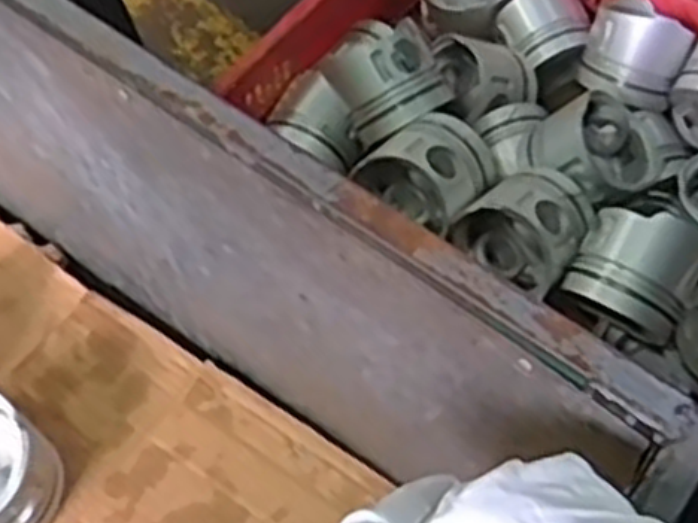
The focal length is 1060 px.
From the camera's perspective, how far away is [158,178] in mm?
653

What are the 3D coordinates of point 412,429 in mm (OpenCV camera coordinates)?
(42, 111, 708)

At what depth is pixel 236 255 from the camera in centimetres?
67.0

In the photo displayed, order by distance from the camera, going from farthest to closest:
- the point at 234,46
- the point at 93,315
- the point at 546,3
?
the point at 234,46, the point at 546,3, the point at 93,315

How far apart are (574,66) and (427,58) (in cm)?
19.0

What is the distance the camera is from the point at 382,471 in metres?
0.837

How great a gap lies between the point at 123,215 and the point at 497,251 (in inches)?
14.65

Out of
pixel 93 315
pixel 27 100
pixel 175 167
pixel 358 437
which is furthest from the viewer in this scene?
pixel 93 315

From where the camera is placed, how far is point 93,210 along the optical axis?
80.9 centimetres

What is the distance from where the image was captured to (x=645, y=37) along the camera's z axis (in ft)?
3.395

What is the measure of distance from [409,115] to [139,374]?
1.149ft

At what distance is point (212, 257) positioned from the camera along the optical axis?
27.58 inches

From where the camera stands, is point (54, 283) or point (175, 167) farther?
point (54, 283)

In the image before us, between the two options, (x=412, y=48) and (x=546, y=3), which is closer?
(x=412, y=48)

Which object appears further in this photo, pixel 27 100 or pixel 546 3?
pixel 546 3

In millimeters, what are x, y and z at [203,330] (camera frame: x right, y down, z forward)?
(-115, 55, 881)

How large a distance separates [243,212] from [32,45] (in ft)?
0.502

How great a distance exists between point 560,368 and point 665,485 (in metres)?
0.071

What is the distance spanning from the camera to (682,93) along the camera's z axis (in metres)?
1.040

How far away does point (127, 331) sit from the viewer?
0.914m

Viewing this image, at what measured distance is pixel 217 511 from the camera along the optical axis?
2.738ft

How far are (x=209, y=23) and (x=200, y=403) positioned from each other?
0.766 metres

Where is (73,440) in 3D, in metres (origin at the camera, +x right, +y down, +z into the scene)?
(-0.212, 0.139, 0.870)
